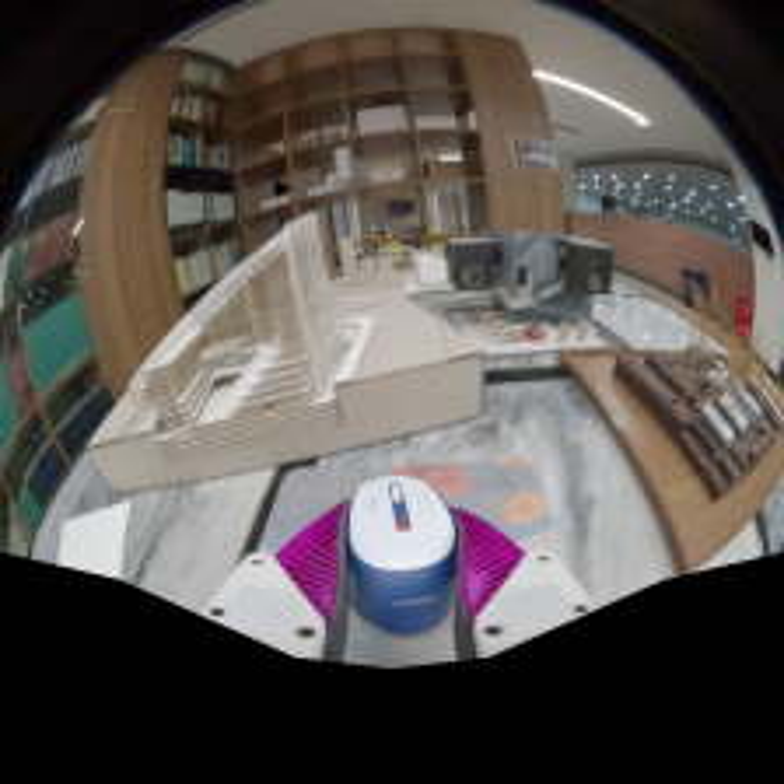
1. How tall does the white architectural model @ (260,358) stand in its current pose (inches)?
8.9
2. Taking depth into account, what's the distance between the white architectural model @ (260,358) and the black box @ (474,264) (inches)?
17.2
